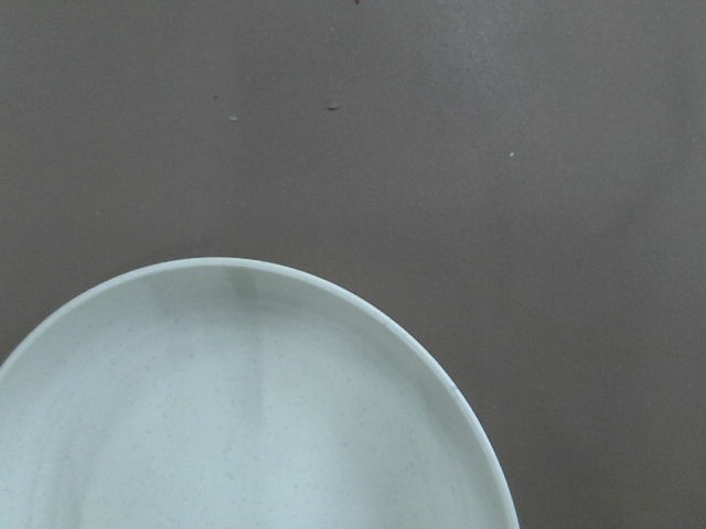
Query: Where along the depth axis is pixel 281,79, counting from the camera?
a: 5.7 cm b: 10.8 cm c: 20.5 cm
Result: c
Query: Work out how far pixel 483,146 is from the camera's viewpoint.
a: 7.8 cm b: 12.2 cm c: 29.7 cm d: 19.0 cm
Result: d
Query: Roughly how far is pixel 57,416 from pixel 671,497 in the actual scene?
a: 21.8 cm b: 96.7 cm c: 45.9 cm d: 203.4 cm
Result: a
Query: Estimate how far from the lens pixel 57,416 is.
a: 11.5 cm b: 18.7 cm
Result: b
Query: What's the distance to pixel 24,398 from the camera position?
a: 9.5 cm b: 18.2 cm c: 4.9 cm
Result: b
